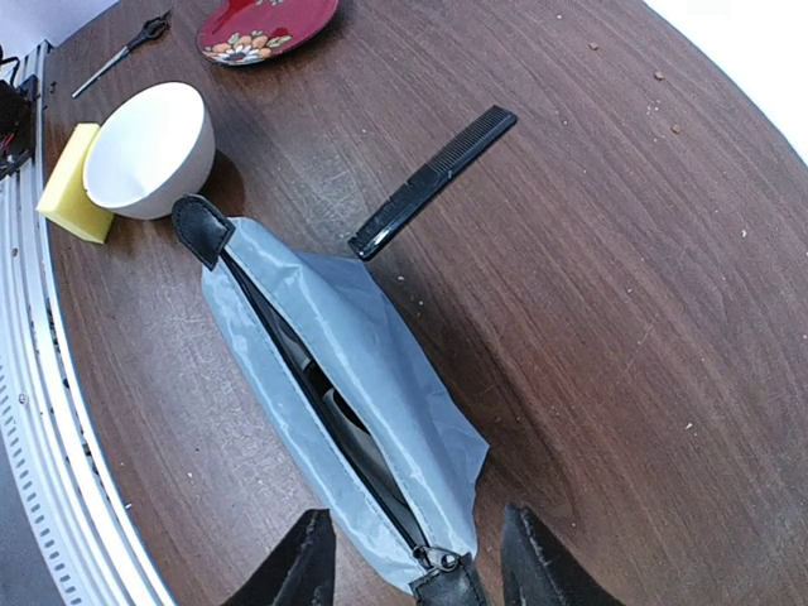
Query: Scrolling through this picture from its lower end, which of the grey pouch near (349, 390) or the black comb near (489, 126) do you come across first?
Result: the grey pouch
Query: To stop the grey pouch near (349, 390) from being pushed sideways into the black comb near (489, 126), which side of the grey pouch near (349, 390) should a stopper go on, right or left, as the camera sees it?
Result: right
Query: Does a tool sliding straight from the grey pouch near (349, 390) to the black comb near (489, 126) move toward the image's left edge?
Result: no
